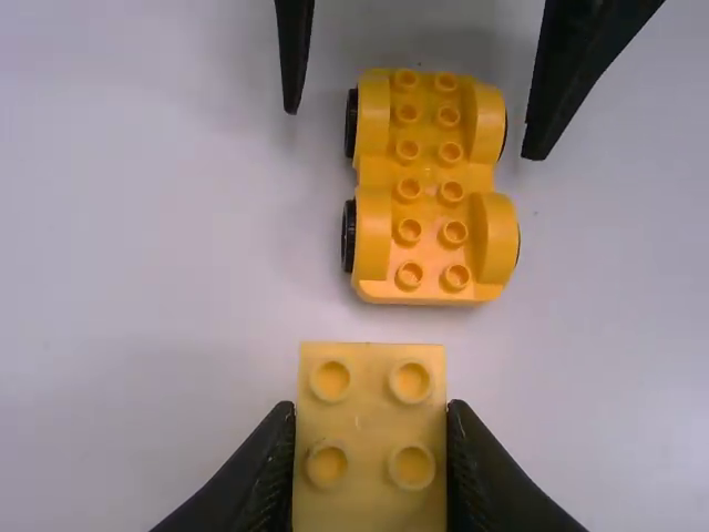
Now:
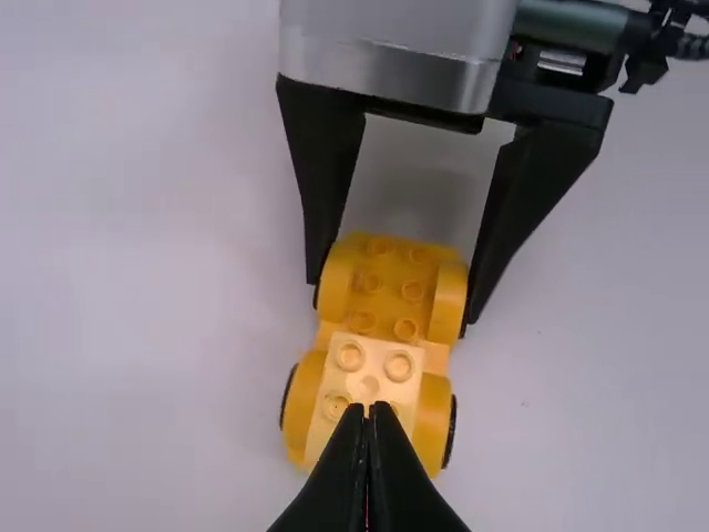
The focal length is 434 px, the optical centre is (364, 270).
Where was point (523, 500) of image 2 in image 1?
[542, 292]
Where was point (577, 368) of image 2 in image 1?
[576, 180]
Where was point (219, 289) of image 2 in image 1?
[212, 122]
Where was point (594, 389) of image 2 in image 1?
[591, 196]
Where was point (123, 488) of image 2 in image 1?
[140, 324]
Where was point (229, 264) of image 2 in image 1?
[219, 96]
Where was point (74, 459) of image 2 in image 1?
[75, 302]
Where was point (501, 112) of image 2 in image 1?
moved
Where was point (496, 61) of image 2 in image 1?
moved
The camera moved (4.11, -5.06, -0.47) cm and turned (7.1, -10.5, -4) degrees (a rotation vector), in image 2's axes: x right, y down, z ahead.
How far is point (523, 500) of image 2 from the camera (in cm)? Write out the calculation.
In image 1: (542, 292)
Lens distortion: small
Corrected for the turn = (542, 292) rotated by (-7.1, 10.5, 4) degrees = (644, 369)
Disparity in y = 369 - 500 = -131 px
Pixels from centre = 369 - 270 = 99 px
Depth = (focal length * move down - pixels from centre * move ahead) / disparity = (434 * (-5.06) - 99 * (-0.47)) / (-131) = (-2196.04 - (-46.53)) / (-131) = -2149.51 / (-131) = 16.4 cm
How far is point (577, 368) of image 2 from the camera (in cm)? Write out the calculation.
In image 1: (576, 180)
Lens distortion: small
Corrected for the turn = (576, 180) rotated by (-7.1, 10.5, 4) degrees = (685, 247)
Disparity in y = 247 - 368 = -121 px
Pixels from centre = 247 - 270 = -23 px
Depth = (focal length * move down - pixels from centre * move ahead) / disparity = (434 * (-5.06) - (-23) * (-0.47)) / (-121) = (-2196.04 - 10.81) / (-121) = -2206.85 / (-121) = 18.2 cm
